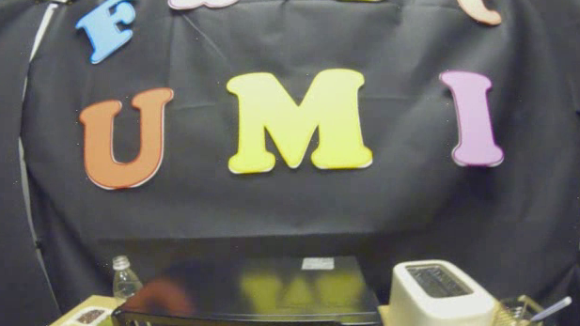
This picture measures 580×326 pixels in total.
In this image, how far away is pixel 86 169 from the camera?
72.1 cm

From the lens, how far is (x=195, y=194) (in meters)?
0.719

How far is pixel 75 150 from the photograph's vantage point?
723 millimetres

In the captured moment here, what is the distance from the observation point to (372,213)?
2.248 ft

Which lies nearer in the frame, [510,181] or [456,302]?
[456,302]

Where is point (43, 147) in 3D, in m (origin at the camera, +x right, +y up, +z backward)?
(-0.761, 0.120, -0.717)

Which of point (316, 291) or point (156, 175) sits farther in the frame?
point (156, 175)

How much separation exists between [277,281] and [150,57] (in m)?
0.758

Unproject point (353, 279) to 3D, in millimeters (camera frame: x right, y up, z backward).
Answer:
(91, -179, -381)

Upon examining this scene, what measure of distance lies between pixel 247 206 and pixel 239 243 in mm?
106

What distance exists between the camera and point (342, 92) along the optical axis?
2.409 feet

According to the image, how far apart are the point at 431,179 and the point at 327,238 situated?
30.7 cm

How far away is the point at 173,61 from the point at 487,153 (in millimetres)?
875

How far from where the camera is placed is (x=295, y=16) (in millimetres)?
761

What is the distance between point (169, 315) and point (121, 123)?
652 millimetres

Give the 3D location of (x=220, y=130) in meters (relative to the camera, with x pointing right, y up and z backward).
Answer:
(-0.170, 0.098, -0.738)

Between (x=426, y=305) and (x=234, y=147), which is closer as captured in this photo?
(x=426, y=305)

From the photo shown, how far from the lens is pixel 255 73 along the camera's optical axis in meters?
0.754

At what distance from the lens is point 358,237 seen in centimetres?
68.1

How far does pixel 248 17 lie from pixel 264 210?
2.041 ft

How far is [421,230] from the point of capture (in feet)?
2.207
